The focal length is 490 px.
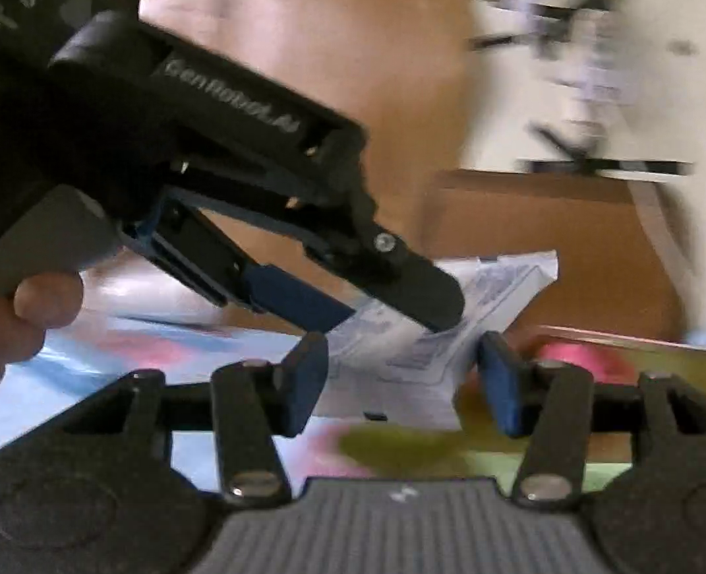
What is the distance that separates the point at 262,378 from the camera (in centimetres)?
9.9

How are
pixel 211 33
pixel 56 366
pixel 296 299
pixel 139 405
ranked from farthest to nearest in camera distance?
1. pixel 211 33
2. pixel 56 366
3. pixel 296 299
4. pixel 139 405

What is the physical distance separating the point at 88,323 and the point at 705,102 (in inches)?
33.26

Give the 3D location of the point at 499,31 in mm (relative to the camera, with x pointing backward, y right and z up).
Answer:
(-590, 199, 351)

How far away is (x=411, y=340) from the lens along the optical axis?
0.16 m

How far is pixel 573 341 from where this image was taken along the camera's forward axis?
41.6cm

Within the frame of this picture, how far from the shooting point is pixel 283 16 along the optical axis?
671mm

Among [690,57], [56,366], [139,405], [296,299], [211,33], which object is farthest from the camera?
[211,33]

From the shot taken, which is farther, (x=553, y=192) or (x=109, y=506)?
(x=553, y=192)

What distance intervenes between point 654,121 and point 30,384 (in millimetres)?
791

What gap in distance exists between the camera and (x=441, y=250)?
0.65 meters

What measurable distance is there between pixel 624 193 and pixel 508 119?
7.33 inches

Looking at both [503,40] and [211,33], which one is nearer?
[503,40]

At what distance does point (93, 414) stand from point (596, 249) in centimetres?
61.3

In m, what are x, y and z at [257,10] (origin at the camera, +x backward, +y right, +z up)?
(-0.685, -0.163, 0.433)

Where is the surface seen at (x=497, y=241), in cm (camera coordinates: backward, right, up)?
(-61.6, 18.7, 5.8)

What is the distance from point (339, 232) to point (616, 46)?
625mm

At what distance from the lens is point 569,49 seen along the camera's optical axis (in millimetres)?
559

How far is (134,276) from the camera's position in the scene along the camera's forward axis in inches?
26.17

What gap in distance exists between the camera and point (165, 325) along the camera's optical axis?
0.62 meters

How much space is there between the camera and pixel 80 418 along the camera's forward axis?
0.07 m

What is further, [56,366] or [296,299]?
[56,366]

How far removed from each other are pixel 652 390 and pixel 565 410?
1.9cm
